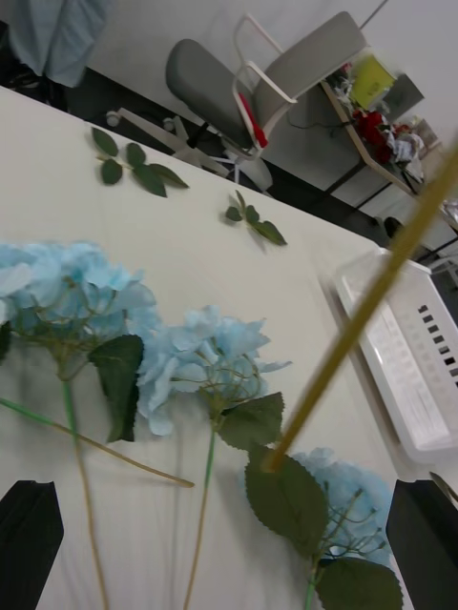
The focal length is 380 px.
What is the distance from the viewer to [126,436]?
32.5cm

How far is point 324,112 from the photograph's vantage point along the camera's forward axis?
97.28 inches

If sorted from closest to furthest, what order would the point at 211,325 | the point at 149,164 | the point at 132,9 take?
the point at 211,325 < the point at 149,164 < the point at 132,9

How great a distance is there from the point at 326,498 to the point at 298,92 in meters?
1.507

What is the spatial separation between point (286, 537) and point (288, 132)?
2.623 m

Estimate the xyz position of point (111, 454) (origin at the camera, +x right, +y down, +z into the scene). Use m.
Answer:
(-0.098, 0.126, 0.315)

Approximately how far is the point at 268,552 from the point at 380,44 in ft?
8.608

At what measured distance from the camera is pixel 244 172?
246.0 cm

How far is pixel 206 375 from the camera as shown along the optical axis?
354 mm

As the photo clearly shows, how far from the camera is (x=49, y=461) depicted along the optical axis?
282mm

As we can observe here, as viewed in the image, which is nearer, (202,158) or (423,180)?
(202,158)

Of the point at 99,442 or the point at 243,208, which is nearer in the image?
the point at 99,442

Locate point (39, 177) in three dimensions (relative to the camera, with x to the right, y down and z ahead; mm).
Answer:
(-205, -140, 407)

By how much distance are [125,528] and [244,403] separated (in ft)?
0.495

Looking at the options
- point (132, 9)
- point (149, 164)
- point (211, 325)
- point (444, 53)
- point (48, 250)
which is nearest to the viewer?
point (48, 250)

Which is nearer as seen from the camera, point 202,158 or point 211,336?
point 211,336

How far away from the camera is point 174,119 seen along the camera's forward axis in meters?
2.072

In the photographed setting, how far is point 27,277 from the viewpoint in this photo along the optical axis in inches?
10.10

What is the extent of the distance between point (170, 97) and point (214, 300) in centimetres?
200.0

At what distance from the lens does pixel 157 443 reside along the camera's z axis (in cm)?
34.7

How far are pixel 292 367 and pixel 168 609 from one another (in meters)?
0.324

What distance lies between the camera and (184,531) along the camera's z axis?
32.4cm

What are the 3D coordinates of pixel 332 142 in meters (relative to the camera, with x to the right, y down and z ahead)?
(0.772, -1.194, 2.723)
